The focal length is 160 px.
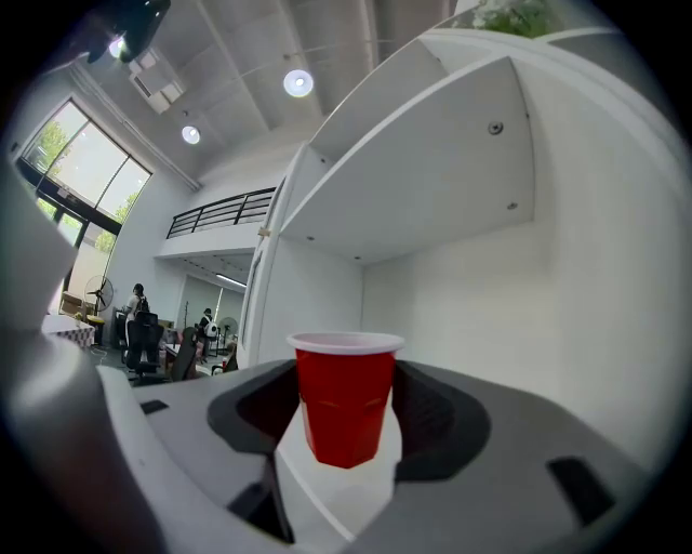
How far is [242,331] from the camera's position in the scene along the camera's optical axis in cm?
42.4

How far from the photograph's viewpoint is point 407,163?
5.62 inches

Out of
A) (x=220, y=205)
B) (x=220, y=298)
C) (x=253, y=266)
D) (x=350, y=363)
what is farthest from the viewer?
(x=220, y=298)

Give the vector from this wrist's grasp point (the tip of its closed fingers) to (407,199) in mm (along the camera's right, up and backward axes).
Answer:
(84, 153, -86)

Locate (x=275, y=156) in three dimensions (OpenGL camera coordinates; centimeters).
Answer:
(-157.0, 263.5, -291.7)

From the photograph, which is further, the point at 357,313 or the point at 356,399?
the point at 357,313

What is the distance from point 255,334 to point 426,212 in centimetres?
33.2

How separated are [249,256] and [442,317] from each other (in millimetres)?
3809

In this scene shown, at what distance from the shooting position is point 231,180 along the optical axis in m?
2.986

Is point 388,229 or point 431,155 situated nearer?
point 431,155

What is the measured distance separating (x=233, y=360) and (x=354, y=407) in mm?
2052

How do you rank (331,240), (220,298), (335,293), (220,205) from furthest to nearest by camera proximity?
(220,298), (220,205), (335,293), (331,240)

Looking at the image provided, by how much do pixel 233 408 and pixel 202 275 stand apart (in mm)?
6677

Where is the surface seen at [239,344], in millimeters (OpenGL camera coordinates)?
(-330, -207, -427)

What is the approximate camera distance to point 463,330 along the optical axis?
0.731 ft

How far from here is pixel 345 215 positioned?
9.45 inches

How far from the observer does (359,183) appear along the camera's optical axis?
0.177m

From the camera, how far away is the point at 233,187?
2.907 metres

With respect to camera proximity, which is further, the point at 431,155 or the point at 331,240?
the point at 331,240

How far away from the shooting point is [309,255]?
346mm

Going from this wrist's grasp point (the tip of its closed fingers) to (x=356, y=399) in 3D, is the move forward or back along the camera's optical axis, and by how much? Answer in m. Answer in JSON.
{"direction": "back", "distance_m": 0.023}

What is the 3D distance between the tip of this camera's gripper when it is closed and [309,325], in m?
0.227

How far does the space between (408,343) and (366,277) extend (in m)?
0.199

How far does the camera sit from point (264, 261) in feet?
0.934

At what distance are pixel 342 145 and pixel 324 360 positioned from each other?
52.7cm

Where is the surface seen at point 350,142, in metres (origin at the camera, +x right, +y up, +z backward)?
(0.010, 0.379, -0.382)

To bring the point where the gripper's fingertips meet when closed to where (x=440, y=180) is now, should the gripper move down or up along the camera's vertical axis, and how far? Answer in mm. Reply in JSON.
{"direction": "up", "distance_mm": 162}
